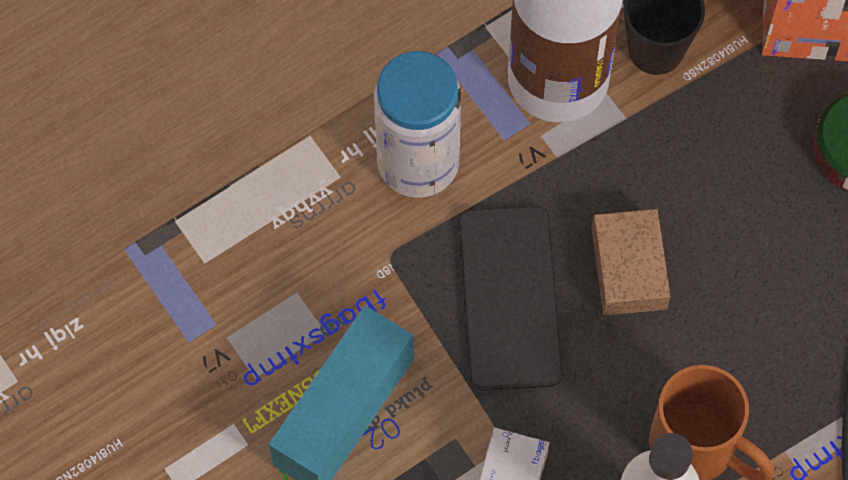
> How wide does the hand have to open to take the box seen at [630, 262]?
Roughly 0.06 m.
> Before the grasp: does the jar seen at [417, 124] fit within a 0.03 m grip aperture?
No
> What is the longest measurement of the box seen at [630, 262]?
It's about 0.08 m long.
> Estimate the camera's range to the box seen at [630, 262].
Looks like 2.00 m.
